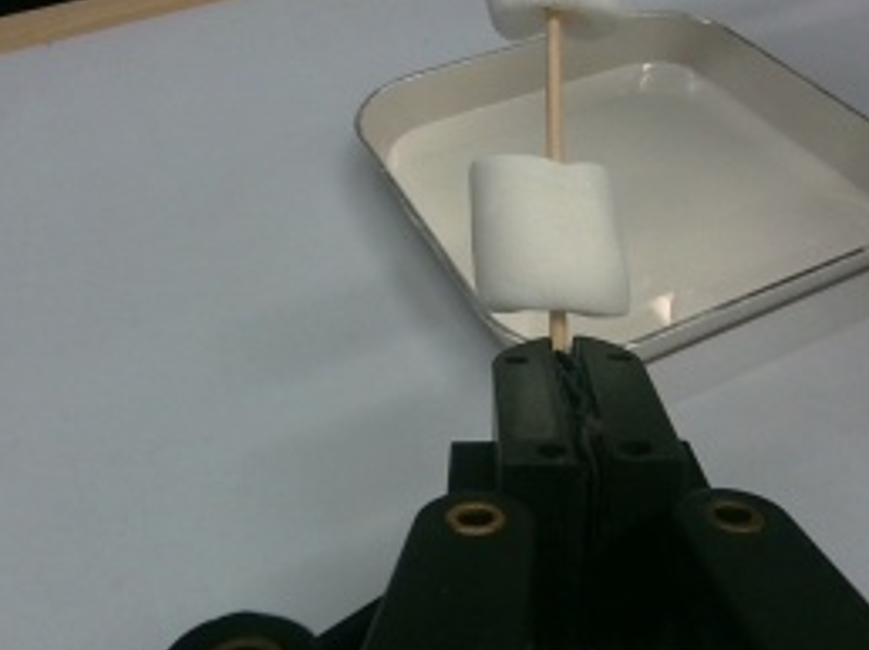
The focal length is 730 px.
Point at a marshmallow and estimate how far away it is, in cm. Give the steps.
Position in the image: (547, 257)
Edges: (473, 235), (618, 235)
Size in pixels = 618 - 473 = 145 px
Real size ≈ 2.7 cm
Depth = focal length × real size / size in pixels = 730 × 2.7 / 145 = 13.6 cm
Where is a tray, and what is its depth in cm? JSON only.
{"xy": [773, 190], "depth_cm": 24.4}
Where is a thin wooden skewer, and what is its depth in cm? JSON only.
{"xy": [554, 15], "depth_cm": 15.9}
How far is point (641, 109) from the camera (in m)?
0.276
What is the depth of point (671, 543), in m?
0.073
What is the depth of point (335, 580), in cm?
16.4
